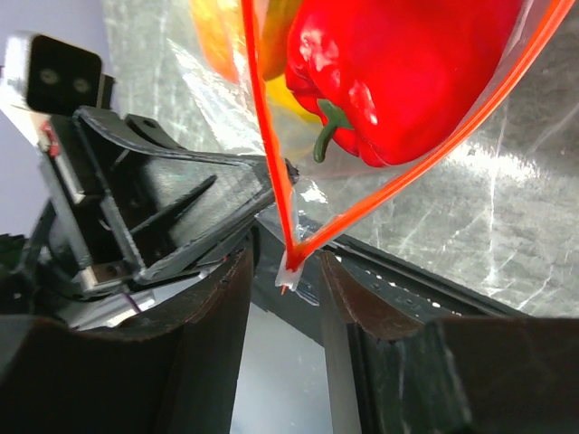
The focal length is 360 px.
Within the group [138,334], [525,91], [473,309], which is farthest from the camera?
[473,309]

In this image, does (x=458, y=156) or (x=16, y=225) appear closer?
(x=458, y=156)

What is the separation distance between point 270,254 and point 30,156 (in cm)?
43.4

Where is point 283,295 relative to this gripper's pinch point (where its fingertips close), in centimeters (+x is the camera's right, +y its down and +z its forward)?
(-1.0, 7.4, 26.2)

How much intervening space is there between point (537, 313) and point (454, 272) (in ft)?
0.18

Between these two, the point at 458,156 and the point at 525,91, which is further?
the point at 458,156

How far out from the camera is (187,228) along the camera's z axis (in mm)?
169

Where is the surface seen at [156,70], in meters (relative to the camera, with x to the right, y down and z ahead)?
(-0.186, -0.193, 0.471)

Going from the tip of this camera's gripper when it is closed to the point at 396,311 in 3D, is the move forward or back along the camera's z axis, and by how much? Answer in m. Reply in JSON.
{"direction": "back", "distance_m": 0.064}

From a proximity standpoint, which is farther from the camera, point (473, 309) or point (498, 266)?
point (473, 309)

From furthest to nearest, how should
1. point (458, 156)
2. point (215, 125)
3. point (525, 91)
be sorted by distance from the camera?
point (215, 125) > point (458, 156) > point (525, 91)

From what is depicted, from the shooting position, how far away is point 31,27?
50.3cm

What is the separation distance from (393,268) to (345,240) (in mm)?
52

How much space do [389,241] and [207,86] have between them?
0.27 meters

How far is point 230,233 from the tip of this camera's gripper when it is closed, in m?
0.03

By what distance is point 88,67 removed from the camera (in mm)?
213

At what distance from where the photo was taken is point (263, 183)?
0.15 meters

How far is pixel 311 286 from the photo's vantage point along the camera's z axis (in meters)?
0.37

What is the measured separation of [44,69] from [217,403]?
20.5 cm

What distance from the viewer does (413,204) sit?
266 mm

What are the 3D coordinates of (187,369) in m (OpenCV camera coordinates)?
(-0.021, 0.029, 0.067)

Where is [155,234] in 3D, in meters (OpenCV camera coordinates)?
(-0.069, 0.010, 0.174)

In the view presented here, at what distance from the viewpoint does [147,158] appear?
0.584 feet

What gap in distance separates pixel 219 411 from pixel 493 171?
207mm

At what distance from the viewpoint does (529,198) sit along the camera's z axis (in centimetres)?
21.1

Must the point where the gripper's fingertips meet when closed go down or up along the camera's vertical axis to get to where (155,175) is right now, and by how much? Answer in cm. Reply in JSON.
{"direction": "up", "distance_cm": 3.8}

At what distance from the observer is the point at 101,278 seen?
15.6 cm
